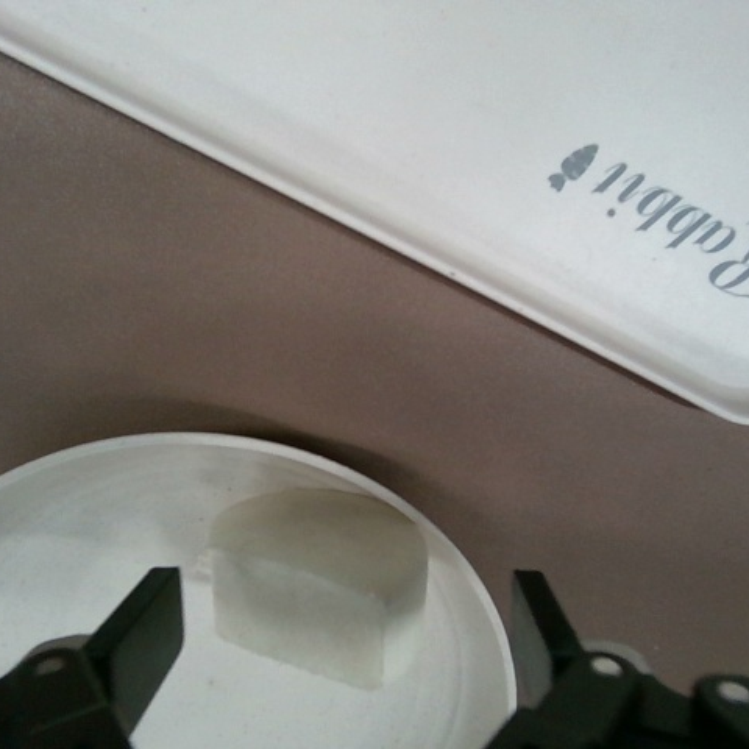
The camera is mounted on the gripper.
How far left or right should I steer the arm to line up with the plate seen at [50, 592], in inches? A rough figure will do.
left by 4 in
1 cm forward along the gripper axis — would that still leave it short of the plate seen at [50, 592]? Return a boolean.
true
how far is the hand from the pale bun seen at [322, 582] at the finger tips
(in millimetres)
16 mm
